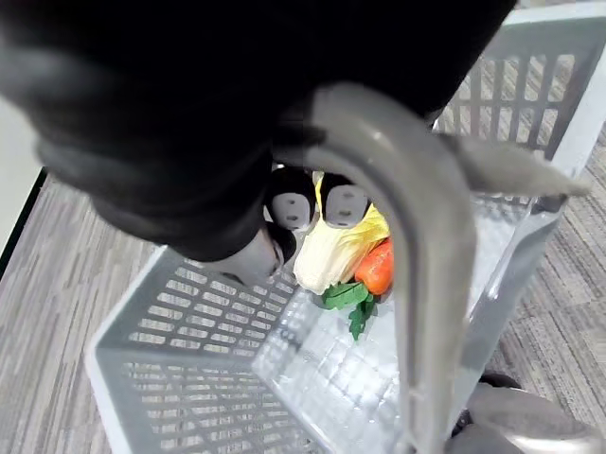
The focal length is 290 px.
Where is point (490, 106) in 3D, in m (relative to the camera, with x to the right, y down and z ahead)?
(0.175, -0.118, 0.254)

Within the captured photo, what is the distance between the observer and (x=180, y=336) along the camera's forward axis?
29.5cm

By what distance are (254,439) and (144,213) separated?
29.6cm

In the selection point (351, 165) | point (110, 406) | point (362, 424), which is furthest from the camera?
point (362, 424)

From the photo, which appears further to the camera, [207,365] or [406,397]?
[207,365]

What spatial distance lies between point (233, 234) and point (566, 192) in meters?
0.12

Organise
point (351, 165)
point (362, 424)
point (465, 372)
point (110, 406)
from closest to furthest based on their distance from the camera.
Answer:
1. point (351, 165)
2. point (465, 372)
3. point (110, 406)
4. point (362, 424)

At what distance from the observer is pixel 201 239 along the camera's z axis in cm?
7.1

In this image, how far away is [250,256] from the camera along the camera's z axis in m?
0.09

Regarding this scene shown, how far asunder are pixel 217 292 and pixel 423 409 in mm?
246

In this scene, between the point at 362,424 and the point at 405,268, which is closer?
the point at 405,268

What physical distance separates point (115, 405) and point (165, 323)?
7.9 cm

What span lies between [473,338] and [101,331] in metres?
0.28

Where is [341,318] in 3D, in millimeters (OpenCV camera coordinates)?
(58, 101, 361)

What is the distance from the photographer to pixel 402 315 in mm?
68

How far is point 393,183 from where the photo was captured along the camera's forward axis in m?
0.06

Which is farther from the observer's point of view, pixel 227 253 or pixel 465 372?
pixel 465 372

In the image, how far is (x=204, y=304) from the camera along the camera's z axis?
29.3cm

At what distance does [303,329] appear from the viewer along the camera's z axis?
1.228 feet

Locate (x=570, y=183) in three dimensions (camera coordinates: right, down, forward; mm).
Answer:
(98, -19, 100)

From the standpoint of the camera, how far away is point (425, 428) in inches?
3.31

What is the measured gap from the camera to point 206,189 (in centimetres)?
6.1

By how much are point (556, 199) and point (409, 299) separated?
4.42 inches
